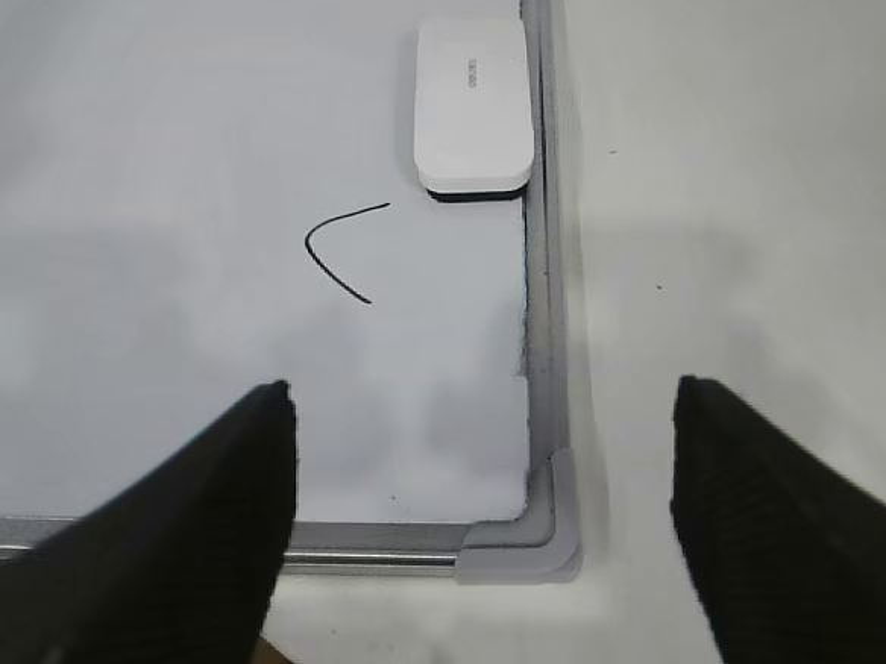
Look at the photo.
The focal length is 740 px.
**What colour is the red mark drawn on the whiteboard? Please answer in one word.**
Black.

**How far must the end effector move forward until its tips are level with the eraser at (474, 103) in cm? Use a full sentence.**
Depth-wise, along the approach, the eraser at (474, 103) lies in front of the fingers by 29.3 cm.

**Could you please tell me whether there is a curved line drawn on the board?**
Yes, there is a curved line drawn on the board.

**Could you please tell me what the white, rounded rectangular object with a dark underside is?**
A whiteboard eraser.

